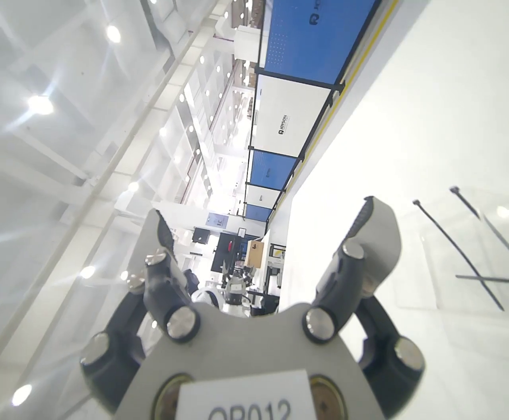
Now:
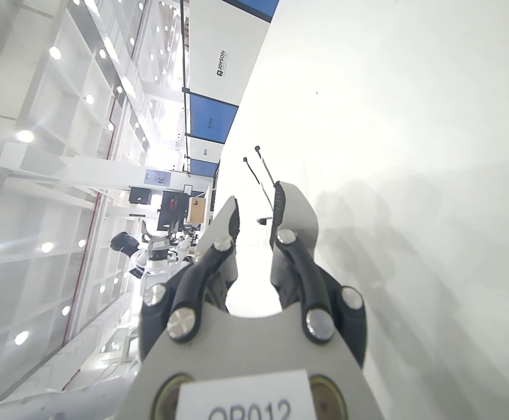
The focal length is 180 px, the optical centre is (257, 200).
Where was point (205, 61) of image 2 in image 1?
[269, 124]
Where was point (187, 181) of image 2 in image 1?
[242, 225]
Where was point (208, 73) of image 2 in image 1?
[270, 133]
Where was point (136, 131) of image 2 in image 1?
[204, 181]
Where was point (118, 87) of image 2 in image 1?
[197, 150]
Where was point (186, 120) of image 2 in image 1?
[247, 171]
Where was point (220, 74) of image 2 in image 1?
[281, 132]
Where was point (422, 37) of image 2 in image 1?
out of view
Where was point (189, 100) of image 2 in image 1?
[252, 155]
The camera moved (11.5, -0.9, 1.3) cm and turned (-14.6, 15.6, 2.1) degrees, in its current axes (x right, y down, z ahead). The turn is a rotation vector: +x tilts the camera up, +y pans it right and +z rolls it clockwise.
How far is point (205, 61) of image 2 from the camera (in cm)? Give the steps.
Same point in image 1: (269, 124)
Lens distortion: small
With the camera's turn undone = (269, 124) rotated by (14.6, -15.6, -2.1) degrees = (213, 59)
Disparity in x = 213 - 205 = 8 px, too small to triangulate
Estimated depth: about 240.0 cm
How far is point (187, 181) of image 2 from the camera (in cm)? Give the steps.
Same point in image 1: (242, 225)
Lens distortion: small
With the camera's turn undone = (242, 225) rotated by (14.6, -15.6, -2.1) degrees = (190, 180)
Disparity in x = 190 - 187 = 3 px, too small to triangulate
Estimated depth: about 529.5 cm
